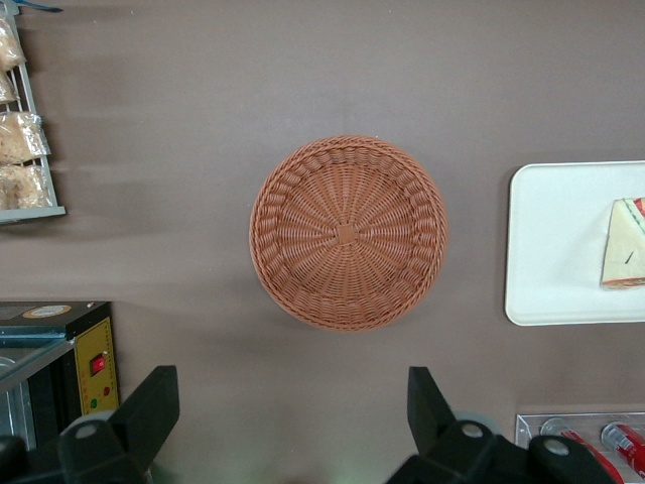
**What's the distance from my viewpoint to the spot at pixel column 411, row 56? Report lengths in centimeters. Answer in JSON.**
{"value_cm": 58.9}

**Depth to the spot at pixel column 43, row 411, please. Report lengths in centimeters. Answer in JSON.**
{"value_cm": 53.5}

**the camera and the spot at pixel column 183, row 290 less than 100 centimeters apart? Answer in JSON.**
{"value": true}

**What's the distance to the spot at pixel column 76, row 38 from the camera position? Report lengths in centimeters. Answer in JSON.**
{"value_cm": 58.5}

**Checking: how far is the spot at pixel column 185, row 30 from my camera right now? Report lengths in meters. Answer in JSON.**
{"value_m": 0.584}

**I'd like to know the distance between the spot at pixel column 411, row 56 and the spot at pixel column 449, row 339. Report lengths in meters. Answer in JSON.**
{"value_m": 0.457}

